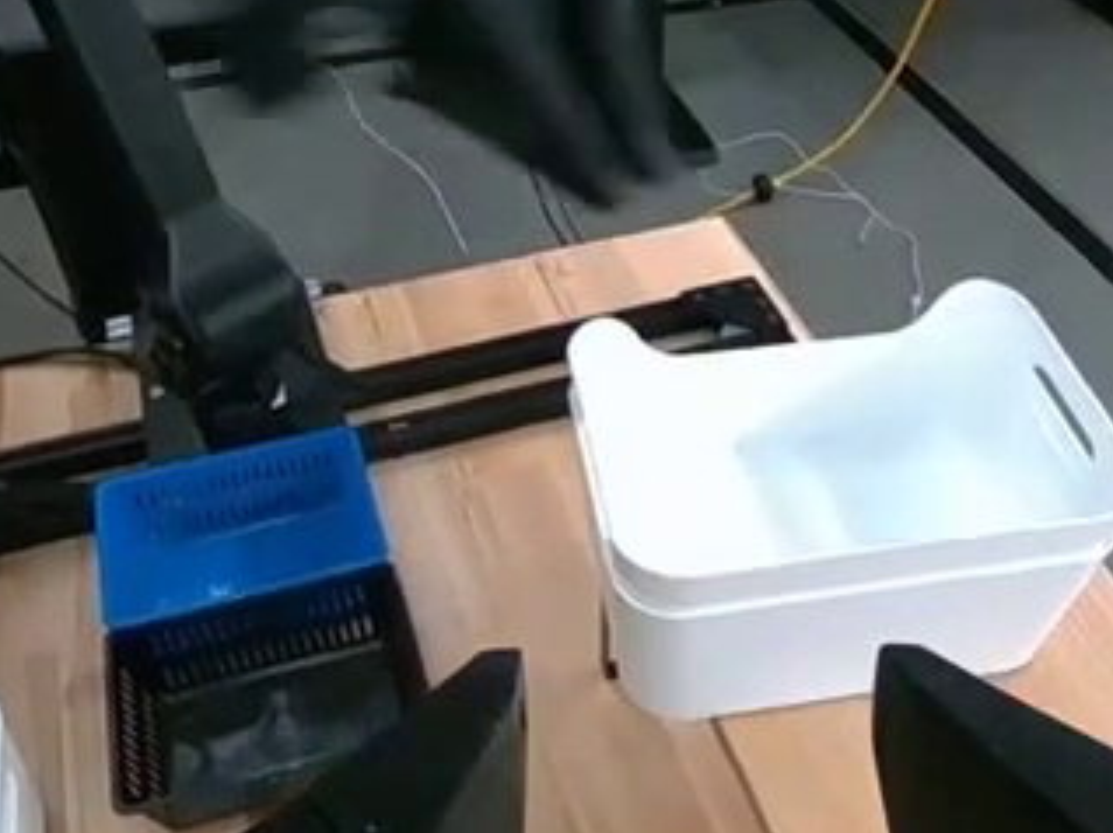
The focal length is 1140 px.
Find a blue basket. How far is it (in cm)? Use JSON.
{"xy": [239, 526], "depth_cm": 67.5}
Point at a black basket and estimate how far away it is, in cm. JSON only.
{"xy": [260, 684], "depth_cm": 64.3}
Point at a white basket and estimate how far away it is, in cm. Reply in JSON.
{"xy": [869, 491], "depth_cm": 55.5}
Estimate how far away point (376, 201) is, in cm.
254.0
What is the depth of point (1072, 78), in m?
2.999
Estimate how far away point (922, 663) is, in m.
0.101
